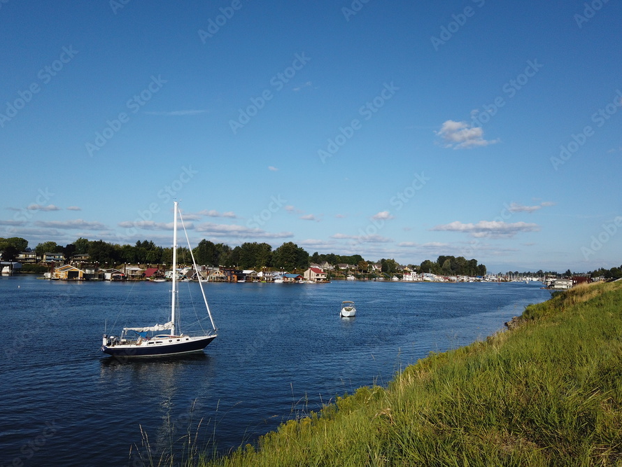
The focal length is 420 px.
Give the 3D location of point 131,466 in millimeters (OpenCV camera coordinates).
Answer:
(-6871, 8942, 16163)

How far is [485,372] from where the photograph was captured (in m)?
9.33

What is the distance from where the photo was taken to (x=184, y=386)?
27.0 metres

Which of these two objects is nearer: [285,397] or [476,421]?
[476,421]

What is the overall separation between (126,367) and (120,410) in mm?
9977

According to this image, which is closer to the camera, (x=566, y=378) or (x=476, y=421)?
(x=476, y=421)

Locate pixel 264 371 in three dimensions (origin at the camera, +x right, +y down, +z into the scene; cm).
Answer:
(-335, 1000, 3055)

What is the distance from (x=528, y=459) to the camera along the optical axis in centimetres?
551

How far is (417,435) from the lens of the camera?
6.64 meters

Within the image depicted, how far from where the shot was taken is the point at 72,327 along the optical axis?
47.9 metres

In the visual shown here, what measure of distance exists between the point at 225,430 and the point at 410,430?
15.0 metres

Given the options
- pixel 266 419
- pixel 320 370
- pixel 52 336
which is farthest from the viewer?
pixel 52 336

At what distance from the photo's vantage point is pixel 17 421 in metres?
20.7

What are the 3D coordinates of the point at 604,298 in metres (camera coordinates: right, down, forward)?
(18.28, 4.07, 26.33)

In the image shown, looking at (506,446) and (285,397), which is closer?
(506,446)

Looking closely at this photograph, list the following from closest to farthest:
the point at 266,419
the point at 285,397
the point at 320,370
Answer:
the point at 266,419, the point at 285,397, the point at 320,370

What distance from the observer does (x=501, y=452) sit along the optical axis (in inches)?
237

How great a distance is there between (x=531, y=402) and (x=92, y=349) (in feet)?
125

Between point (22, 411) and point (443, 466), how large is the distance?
24.2 m

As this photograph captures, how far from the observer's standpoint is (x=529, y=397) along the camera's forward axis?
7.57m

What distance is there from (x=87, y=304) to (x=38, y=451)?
61585mm

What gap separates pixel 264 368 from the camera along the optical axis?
31.4 metres

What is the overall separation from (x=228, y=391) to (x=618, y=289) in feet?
96.5
